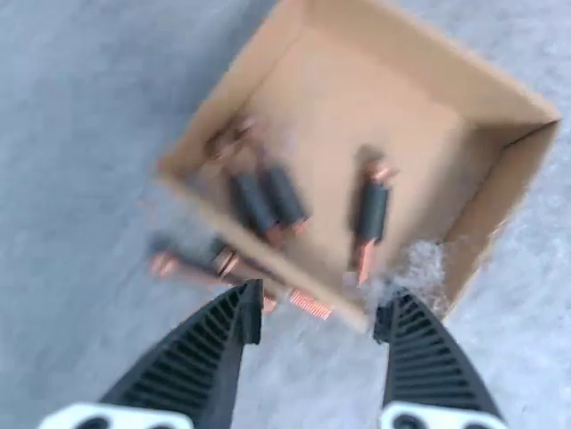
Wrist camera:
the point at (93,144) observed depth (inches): 9
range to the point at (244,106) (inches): 9
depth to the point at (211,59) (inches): 10
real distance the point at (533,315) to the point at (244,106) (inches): 8
